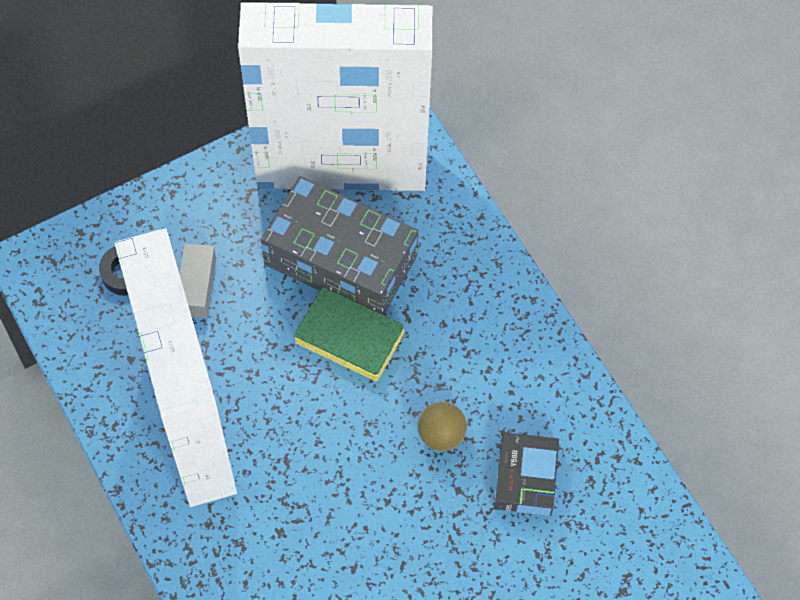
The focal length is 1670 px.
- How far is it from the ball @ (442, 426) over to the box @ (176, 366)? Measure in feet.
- 1ft
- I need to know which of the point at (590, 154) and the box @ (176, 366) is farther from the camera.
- the point at (590, 154)
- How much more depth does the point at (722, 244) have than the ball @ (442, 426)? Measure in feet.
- 3ft
